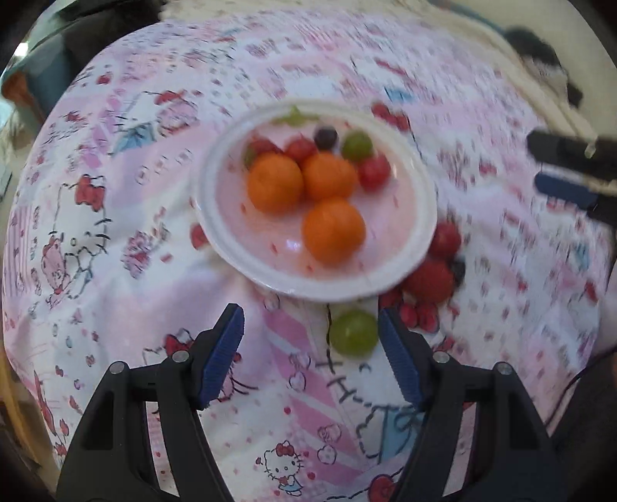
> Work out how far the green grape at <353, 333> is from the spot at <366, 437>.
Around 0.070 m.
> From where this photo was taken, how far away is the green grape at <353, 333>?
It's 0.137 m away.
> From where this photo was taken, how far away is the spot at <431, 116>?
Maybe 0.240 m.
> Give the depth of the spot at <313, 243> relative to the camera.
0.151 m from the camera.
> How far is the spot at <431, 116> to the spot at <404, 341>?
0.282 m or so.
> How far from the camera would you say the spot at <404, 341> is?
The camera is 0.083 m from the spot at <404, 341>.
